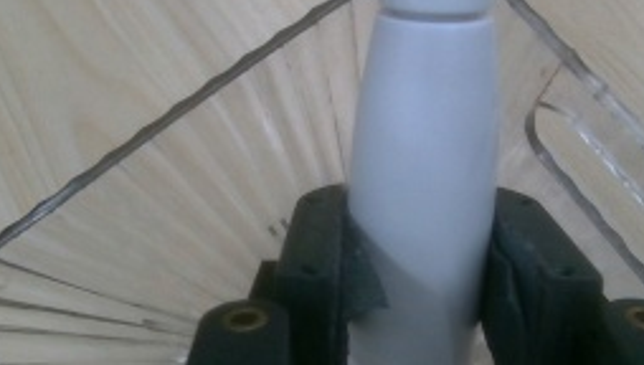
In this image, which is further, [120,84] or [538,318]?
[120,84]

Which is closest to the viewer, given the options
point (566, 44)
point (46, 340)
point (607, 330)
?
point (607, 330)

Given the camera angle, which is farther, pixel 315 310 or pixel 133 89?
pixel 133 89

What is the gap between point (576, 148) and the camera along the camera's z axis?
19.0 cm

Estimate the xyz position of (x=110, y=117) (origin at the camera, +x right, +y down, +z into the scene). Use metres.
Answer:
(-0.077, -0.024, 0.208)

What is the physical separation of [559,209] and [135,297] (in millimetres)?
146

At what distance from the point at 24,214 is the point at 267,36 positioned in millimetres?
108

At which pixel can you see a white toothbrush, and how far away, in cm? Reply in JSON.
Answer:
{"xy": [422, 143], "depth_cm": 7.9}

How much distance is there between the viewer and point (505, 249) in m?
0.086

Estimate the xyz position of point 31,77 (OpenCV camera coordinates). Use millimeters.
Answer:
(-109, -40, 216)

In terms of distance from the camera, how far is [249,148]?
20.1 cm

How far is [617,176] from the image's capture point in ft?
0.609

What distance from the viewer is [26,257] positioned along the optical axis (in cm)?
19.3

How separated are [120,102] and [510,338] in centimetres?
17.4

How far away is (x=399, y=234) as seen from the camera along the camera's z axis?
85 millimetres

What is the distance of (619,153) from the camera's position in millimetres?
188

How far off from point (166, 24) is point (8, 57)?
0.199 feet

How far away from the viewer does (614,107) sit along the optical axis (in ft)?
0.636
